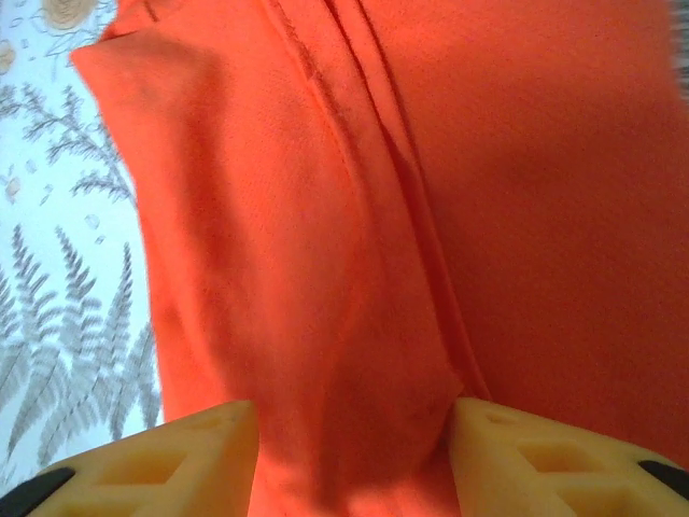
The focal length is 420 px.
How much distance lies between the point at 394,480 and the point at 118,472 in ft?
0.210

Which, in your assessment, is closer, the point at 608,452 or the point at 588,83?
the point at 608,452

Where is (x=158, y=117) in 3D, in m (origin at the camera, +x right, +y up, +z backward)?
(-0.059, 0.044, -0.130)

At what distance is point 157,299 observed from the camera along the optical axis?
0.447 feet

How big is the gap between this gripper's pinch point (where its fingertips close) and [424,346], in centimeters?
2.5

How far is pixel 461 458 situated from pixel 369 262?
0.051 metres

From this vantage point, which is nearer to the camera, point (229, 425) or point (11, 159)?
point (229, 425)

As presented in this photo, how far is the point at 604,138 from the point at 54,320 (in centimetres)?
20.6

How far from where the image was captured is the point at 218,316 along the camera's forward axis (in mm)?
116

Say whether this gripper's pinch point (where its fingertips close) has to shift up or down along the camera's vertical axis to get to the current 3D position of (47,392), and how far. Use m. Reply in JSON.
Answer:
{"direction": "down", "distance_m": 0.020}

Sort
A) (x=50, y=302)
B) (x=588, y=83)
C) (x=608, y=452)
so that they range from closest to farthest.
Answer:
(x=608, y=452) → (x=588, y=83) → (x=50, y=302)

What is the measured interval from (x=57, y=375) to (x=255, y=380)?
0.373 ft

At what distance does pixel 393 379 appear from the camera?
4.09 inches

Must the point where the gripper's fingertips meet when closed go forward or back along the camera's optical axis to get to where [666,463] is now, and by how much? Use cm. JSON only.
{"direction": "back", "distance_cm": 3.0}

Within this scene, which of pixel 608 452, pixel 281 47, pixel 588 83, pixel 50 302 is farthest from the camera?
pixel 50 302

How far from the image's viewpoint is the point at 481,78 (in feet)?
0.358

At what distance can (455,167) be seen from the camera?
11.0cm

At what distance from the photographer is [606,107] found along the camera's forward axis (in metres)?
0.099

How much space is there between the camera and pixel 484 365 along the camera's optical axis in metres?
0.103

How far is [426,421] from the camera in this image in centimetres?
10.2

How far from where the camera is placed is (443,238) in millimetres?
109

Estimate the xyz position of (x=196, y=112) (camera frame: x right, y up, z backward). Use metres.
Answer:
(-0.047, 0.045, -0.129)

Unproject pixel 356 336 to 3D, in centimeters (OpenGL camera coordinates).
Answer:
(0.2, -2.0, -10.8)

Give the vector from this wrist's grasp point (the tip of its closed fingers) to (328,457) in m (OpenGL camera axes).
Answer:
(-0.006, -0.014, -0.011)

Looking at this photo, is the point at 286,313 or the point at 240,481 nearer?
the point at 240,481

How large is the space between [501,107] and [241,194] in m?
0.075

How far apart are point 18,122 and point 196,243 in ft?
0.477
